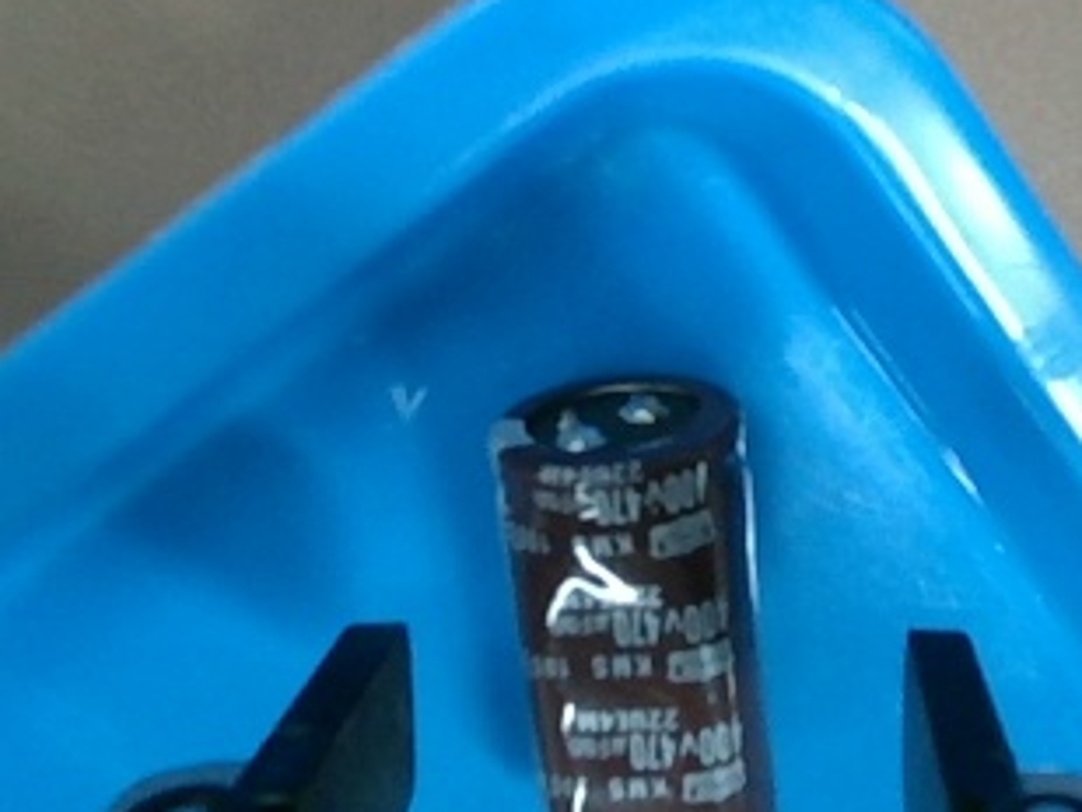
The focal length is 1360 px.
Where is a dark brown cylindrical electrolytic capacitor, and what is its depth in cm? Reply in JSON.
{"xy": [632, 645], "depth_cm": 15.5}
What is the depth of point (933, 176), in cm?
14.3
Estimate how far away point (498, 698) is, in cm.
18.1
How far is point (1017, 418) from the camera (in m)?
0.163
